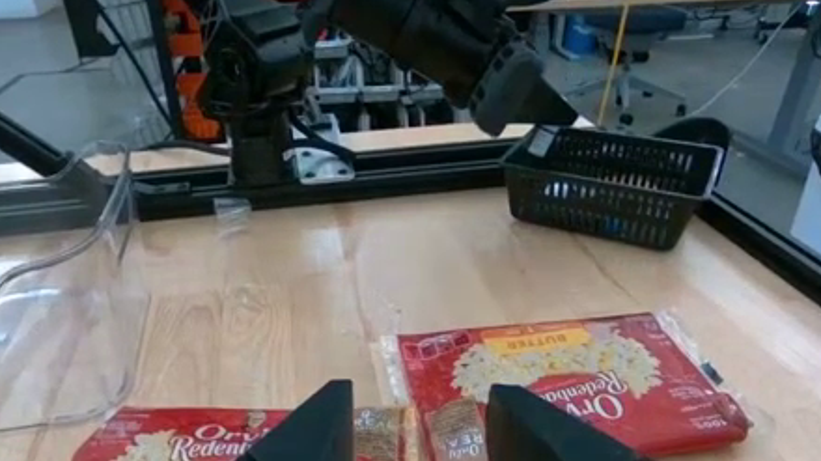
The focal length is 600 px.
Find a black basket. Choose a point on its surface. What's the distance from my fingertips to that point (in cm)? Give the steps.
Where the fingertips would meet: pixel (418, 402), depth ~ 10.9 cm
Black basket: pixel (599, 183), depth ~ 45.2 cm
Ahead = object depth - fingertip depth = 45.2 - 10.9 = 34.3 cm
Right of the fingertips ~ 17.0 cm
Down from the fingertips ~ -10.7 cm
Straight-line distance = sqrt(ahead**2 + right**2 + down**2) = sqrt(34.3**2 + 17.0**2 + (-10.7)**2) = 39.7 cm
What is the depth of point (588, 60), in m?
3.40
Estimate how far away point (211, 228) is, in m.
0.53
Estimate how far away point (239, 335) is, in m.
0.40
